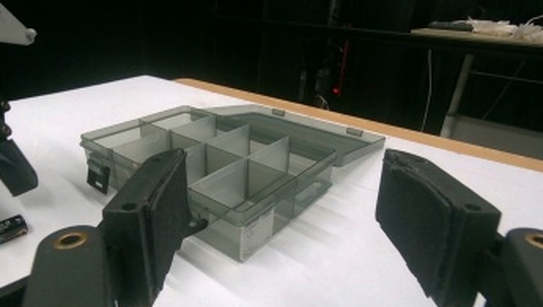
What distance separates the box located at (238, 166) from the camera in m? -> approx. 0.27 m
What's the length of the vector from the box located at (238, 166) to the spot at pixel (302, 150) in m? -> approx. 0.08 m
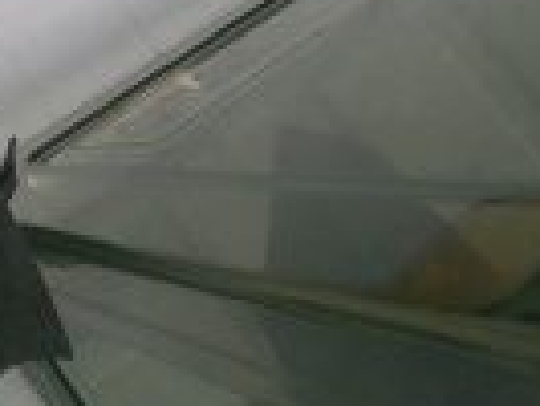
What distance separates the lid located at (513, 87) from the camera in m? -> approx. 0.24 m
What's the length of the vector from the lid located at (513, 87) to the spot at pixel (62, 164) in m? -> approx. 0.12 m
